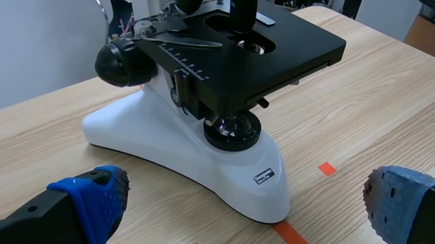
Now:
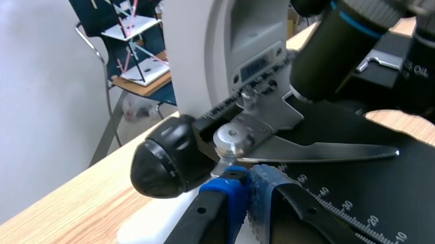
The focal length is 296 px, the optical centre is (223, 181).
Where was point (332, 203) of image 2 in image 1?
[177, 59]
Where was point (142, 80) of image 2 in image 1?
hidden
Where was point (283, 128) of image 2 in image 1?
[174, 30]
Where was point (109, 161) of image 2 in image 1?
[90, 83]
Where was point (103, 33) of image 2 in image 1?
out of view
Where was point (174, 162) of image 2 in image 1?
[123, 57]
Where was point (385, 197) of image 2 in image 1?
[202, 60]
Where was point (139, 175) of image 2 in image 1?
[100, 62]
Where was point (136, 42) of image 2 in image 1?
hidden
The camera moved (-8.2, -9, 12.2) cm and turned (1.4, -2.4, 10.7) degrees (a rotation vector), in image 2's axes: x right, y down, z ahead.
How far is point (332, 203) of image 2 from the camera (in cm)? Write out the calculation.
In image 1: (177, 59)
Lens distortion: small
Without the rotation = (177, 59) rotated by (-1.4, 2.4, -10.7) degrees = (169, 77)
Disparity in x = 169 − 332 = -163 px
Pixels from centre = 169 − 223 = -54 px
Depth = (focal length × move right − pixels from centre × move ahead) / disparity = (296 × (-8.2) − (-54) × 12.2) / (-163) = (-2427.2 − (-658.8)) / (-163) = -1768.4 / (-163) = 10.8 cm
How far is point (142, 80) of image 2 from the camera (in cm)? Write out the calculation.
In image 1: hidden, so can't triangulate
Depth ≈ 107.2 cm
